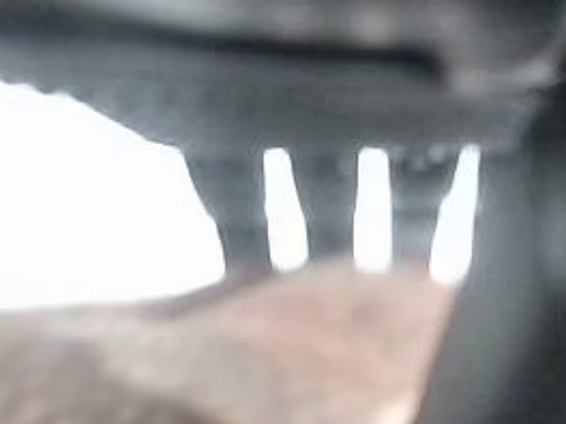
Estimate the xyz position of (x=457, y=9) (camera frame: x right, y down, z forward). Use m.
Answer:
(0.014, -0.016, 0.053)

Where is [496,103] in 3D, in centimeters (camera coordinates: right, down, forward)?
(2.0, -1.0, 6.2)

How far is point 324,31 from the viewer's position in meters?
0.06

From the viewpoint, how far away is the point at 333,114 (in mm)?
67

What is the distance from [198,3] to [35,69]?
0.78 inches

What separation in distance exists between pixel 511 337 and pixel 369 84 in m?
0.03

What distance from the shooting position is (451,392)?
0.07 m

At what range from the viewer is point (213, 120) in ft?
0.23

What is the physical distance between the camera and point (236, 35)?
0.06 meters

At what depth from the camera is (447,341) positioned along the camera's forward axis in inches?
2.67

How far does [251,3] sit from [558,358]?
38 millimetres

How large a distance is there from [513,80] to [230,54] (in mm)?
25

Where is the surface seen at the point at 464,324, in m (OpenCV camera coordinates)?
(0.018, 0.011, 0.064)

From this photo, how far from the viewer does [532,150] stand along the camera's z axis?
59mm

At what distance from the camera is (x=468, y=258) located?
0.216 ft

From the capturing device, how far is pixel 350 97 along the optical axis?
65 millimetres
